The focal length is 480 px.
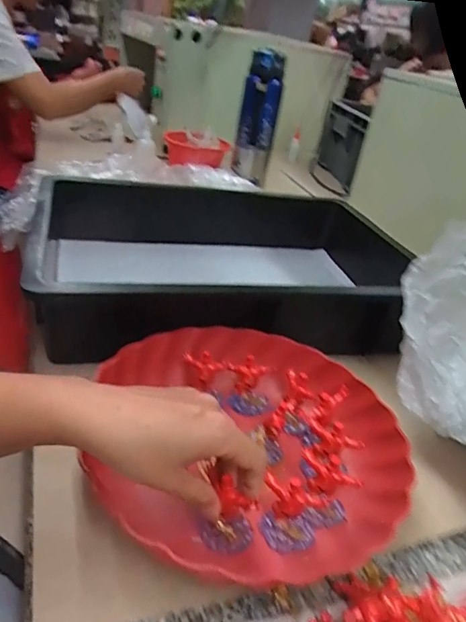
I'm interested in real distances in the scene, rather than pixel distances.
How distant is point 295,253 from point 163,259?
206 millimetres

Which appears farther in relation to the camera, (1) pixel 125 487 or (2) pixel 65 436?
(1) pixel 125 487

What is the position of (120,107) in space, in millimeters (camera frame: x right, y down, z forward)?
(-307, -557, 1319)

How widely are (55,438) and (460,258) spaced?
0.34 metres

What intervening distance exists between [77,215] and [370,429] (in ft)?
1.50

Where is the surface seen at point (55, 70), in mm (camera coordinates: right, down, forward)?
(-589, -799, 1602)

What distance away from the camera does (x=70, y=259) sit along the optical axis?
65.8cm

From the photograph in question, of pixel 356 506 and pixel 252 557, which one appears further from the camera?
pixel 356 506

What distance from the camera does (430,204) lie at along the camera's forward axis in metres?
0.82

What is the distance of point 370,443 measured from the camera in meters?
0.40

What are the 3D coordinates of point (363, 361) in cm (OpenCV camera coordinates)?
(14.5, 5.5, 53.5)

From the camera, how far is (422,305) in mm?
405

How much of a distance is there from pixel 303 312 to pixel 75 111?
100.9cm

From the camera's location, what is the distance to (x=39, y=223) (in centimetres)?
48.9

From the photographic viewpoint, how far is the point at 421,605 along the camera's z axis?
11.37 inches

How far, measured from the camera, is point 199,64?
97.9cm

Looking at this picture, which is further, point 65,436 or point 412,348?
point 412,348

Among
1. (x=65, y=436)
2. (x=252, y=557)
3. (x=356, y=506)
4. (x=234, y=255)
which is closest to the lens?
(x=65, y=436)

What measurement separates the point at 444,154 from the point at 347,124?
0.37 metres

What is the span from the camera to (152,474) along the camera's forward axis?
0.27 meters

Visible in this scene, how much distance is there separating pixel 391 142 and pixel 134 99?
79.2 cm

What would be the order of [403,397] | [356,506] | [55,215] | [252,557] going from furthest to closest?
[55,215], [403,397], [356,506], [252,557]

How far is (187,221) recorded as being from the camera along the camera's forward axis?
70.7 centimetres
